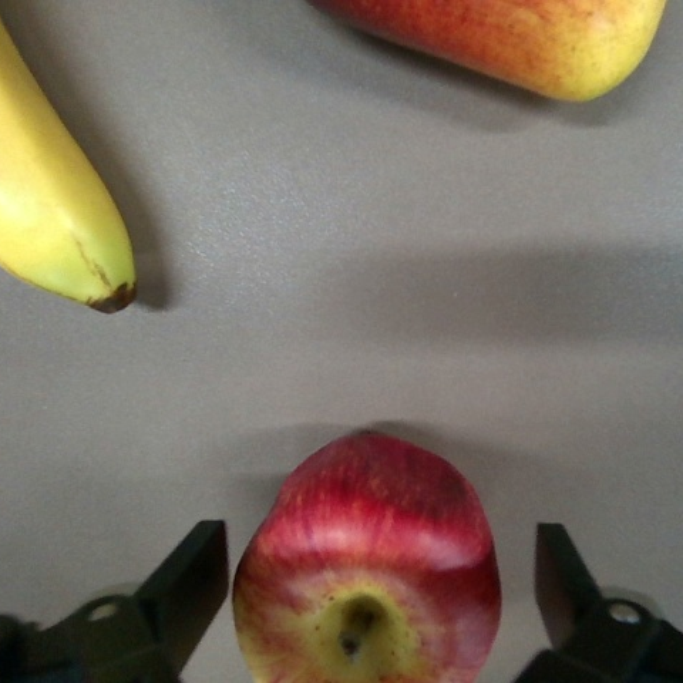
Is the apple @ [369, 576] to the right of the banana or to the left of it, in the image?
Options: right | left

right

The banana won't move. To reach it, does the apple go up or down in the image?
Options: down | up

up

